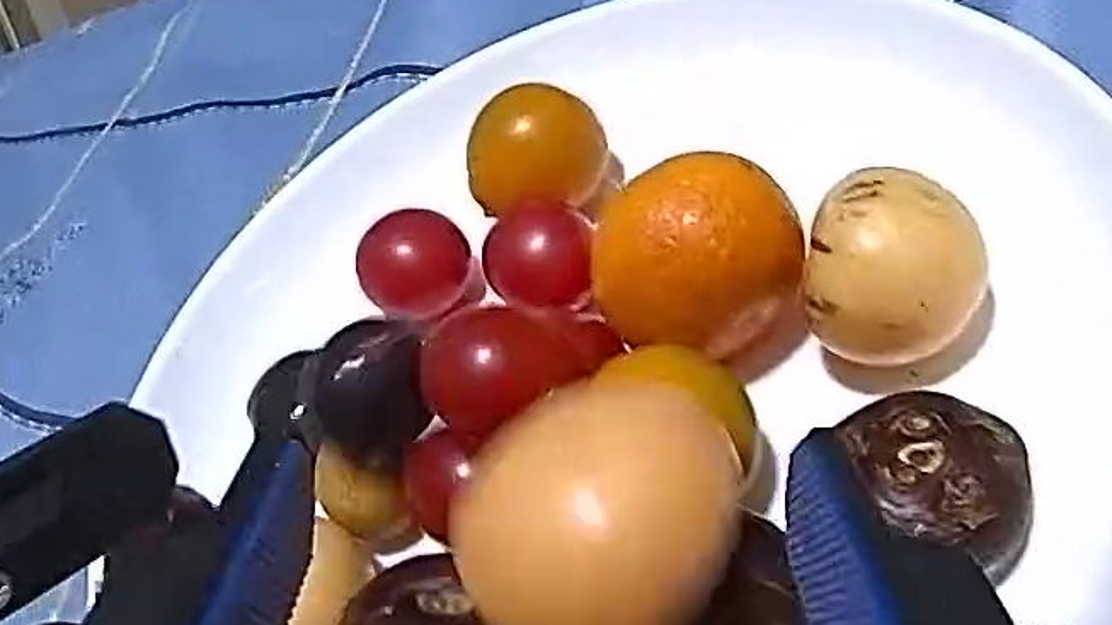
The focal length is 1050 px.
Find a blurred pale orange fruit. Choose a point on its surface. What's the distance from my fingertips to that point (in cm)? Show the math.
Where the fingertips would meet: at (562, 475), depth ≈ 12.9 cm
Blurred pale orange fruit: at (596, 521), depth ≈ 14.1 cm
Ahead = object depth - fingertip depth = 14.1 - 12.9 = 1.2 cm
Right of the fingertips ≈ 0.5 cm
Down from the fingertips ≈ 1.0 cm
Distance = √(ahead² + right² + down²) = √(1.2² + 0.5² + 1.0²) = 1.6 cm
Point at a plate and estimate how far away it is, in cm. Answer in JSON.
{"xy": [1109, 254], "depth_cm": 19.2}
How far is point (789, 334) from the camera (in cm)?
23.3
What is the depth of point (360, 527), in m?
0.219
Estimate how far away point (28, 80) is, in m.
0.588
